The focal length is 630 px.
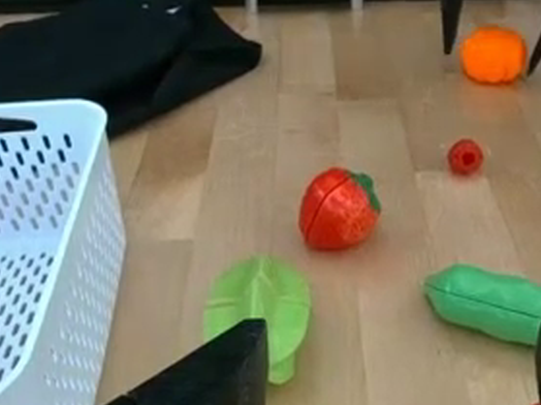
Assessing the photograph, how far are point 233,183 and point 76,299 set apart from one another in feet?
0.568

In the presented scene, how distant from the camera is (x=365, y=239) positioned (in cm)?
36.9

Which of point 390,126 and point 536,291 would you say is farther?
point 390,126

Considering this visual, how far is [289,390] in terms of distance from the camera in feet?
0.951

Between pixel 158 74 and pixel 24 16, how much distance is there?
0.240 meters

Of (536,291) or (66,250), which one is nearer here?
(66,250)

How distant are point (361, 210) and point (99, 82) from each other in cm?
24.9

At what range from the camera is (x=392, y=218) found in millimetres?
383

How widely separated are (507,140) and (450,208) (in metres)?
0.093

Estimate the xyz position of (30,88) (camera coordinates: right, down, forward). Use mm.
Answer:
(-180, -86, 507)

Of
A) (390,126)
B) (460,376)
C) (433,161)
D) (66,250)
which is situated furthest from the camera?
(390,126)

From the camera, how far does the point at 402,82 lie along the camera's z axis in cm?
51.9

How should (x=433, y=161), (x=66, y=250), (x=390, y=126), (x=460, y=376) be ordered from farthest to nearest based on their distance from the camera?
(x=390, y=126), (x=433, y=161), (x=460, y=376), (x=66, y=250)

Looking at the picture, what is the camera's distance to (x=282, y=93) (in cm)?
51.7

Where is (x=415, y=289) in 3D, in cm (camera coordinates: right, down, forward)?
(8.0, 4.8, 33.3)

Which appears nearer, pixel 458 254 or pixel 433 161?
pixel 458 254

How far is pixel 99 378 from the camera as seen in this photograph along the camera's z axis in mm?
304

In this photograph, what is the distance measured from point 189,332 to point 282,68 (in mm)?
295

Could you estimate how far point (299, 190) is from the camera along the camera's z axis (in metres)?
0.413

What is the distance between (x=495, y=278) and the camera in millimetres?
298

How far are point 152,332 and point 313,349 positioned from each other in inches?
3.29

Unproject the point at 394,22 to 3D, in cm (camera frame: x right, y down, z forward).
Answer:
(12.3, -17.7, 61.6)

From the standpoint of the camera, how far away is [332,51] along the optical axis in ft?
1.881
